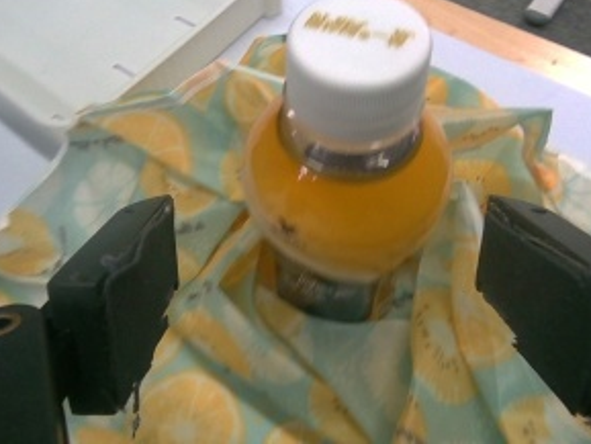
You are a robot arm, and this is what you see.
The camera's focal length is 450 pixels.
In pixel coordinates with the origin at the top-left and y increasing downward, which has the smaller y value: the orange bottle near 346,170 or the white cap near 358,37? The white cap.
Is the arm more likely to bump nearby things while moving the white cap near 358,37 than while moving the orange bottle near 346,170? No.
